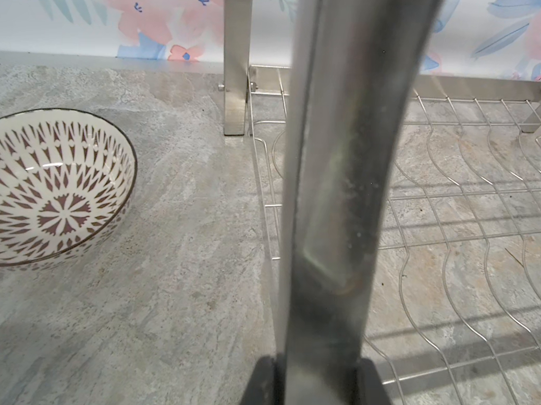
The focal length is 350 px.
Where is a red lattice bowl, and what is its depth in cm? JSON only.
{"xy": [24, 192], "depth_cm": 25.6}
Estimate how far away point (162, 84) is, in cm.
37.0
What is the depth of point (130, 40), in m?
0.39
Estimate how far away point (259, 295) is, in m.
0.27
